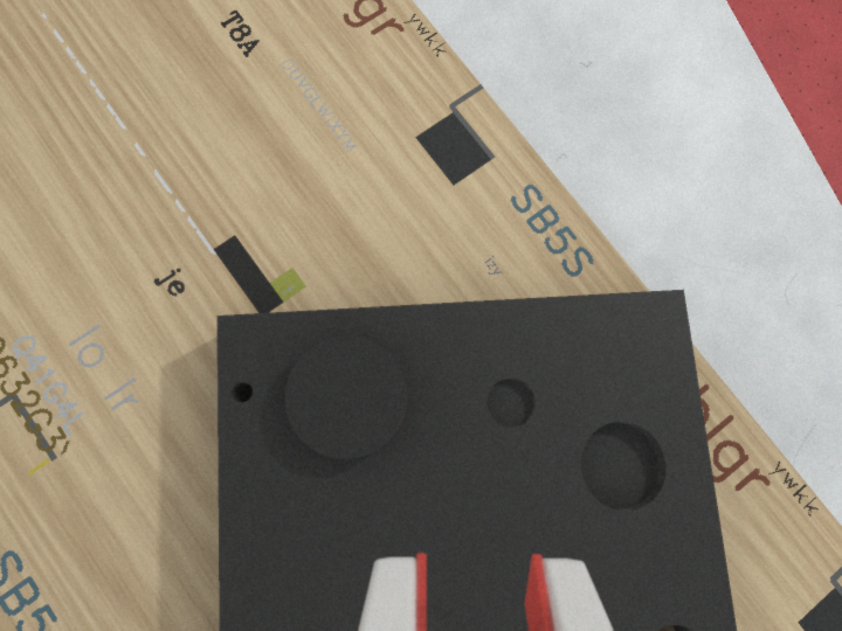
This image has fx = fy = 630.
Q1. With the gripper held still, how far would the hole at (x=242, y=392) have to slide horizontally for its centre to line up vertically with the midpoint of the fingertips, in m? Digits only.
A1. 0.08

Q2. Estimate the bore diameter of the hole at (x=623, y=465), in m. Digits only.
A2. 0.03

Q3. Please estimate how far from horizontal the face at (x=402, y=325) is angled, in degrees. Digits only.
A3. 0

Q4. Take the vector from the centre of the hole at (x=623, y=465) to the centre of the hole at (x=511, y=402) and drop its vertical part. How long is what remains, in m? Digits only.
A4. 0.05

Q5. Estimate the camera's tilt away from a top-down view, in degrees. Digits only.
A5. 12

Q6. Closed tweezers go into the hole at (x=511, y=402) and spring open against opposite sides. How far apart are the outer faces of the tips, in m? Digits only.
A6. 0.02

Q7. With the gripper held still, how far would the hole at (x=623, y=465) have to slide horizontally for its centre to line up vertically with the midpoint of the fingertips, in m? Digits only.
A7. 0.07

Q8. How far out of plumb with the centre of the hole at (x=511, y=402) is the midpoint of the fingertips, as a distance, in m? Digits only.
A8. 0.05

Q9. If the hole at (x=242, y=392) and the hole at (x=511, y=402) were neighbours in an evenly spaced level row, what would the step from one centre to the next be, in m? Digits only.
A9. 0.10

